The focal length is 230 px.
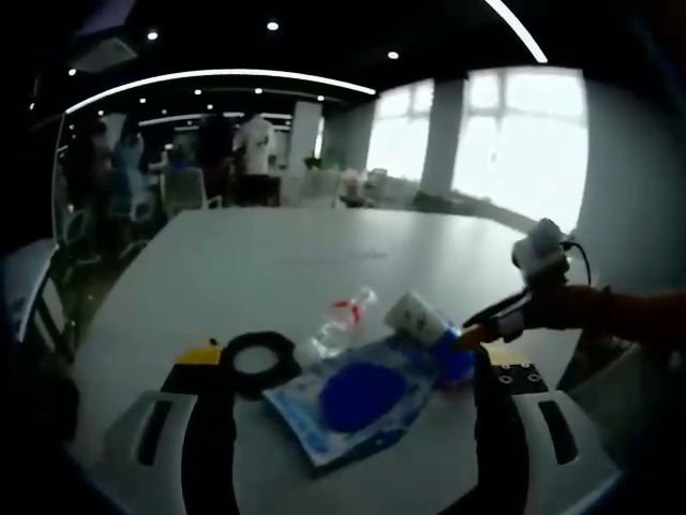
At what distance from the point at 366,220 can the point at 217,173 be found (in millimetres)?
1959

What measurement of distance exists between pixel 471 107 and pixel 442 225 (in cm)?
222.8

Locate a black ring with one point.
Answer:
(258, 357)

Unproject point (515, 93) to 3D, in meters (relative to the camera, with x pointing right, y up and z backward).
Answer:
(1.840, 1.785, -1.587)

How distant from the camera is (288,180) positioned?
2.80 meters

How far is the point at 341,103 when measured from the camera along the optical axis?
517.0 centimetres

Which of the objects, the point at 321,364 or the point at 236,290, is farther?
the point at 236,290

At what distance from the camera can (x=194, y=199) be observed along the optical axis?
1.78 metres

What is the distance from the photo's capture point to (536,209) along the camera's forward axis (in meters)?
1.70

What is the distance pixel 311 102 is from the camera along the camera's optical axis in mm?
4726

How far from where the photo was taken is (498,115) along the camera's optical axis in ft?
6.15

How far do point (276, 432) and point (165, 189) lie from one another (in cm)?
279.3

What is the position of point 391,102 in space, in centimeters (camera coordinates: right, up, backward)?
(74.5, 280.3, -356.6)

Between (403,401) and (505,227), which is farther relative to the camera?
(505,227)

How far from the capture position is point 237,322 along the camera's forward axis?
31.6cm

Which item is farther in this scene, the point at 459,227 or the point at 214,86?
the point at 214,86

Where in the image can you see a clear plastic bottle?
(341, 322)

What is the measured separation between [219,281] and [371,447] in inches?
15.95

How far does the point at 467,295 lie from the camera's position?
0.50m
